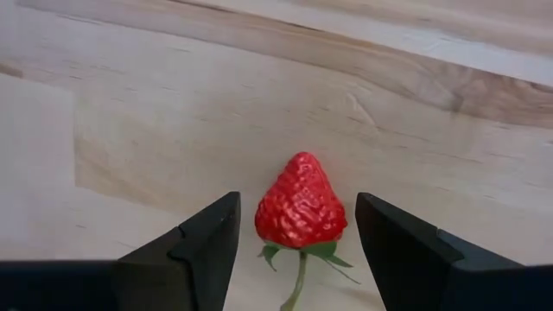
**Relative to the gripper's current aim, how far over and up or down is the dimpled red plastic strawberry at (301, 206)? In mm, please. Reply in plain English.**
3 mm to the left and 8 mm up should do it.

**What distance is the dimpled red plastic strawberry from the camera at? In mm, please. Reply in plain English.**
It's about 93 mm away.

